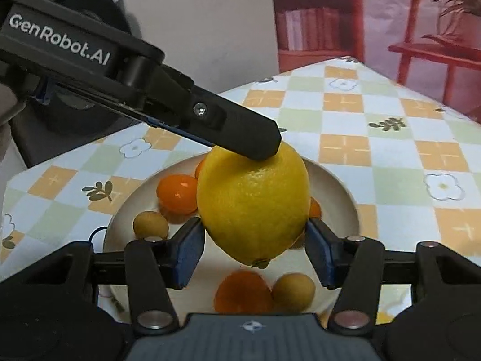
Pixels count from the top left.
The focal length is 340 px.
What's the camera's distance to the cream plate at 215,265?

237 millimetres

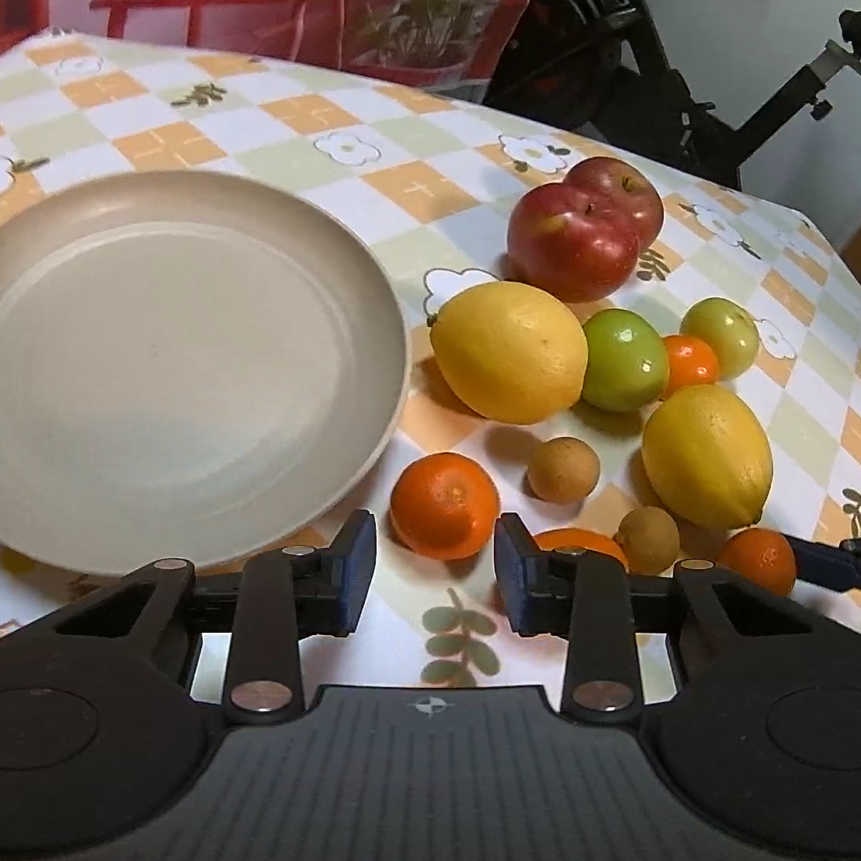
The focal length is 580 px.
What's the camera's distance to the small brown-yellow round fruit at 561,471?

211 millimetres

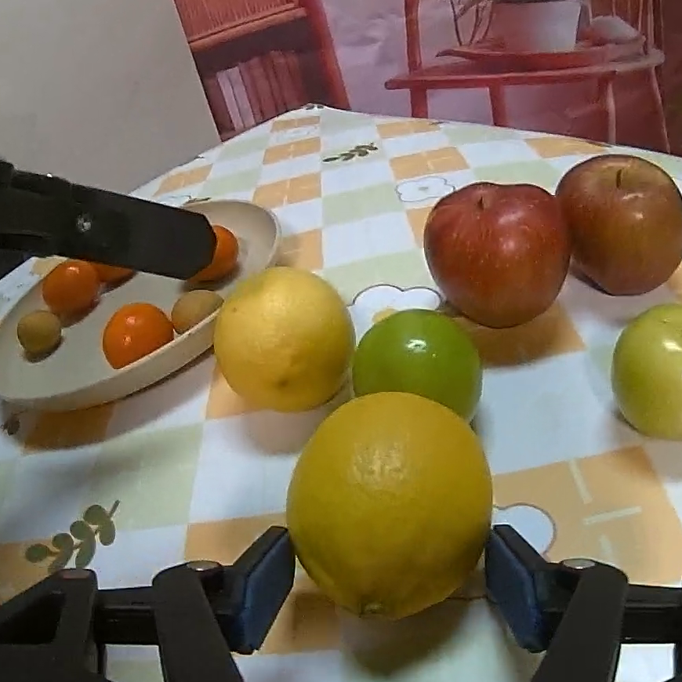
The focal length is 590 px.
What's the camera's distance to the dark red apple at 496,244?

215 millimetres

